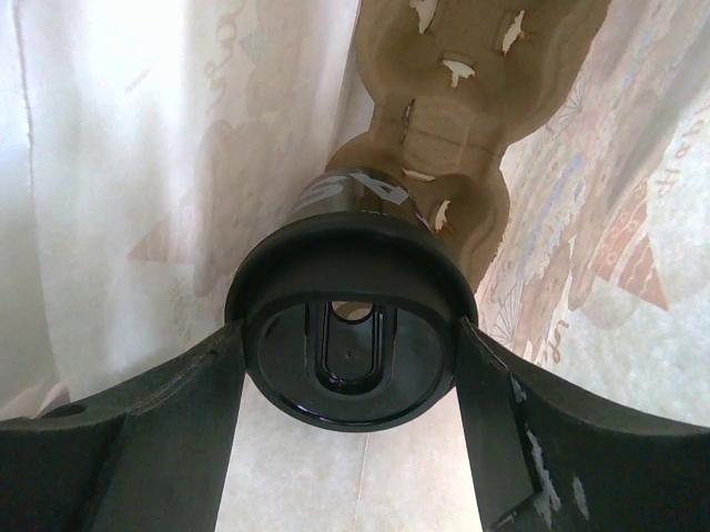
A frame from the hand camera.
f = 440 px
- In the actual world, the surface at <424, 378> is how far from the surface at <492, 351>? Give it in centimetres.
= 4.2
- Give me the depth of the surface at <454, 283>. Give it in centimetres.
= 14.1
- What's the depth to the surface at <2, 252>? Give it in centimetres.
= 20.4
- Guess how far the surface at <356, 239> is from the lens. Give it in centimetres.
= 13.7
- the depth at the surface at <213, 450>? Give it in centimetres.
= 10.4
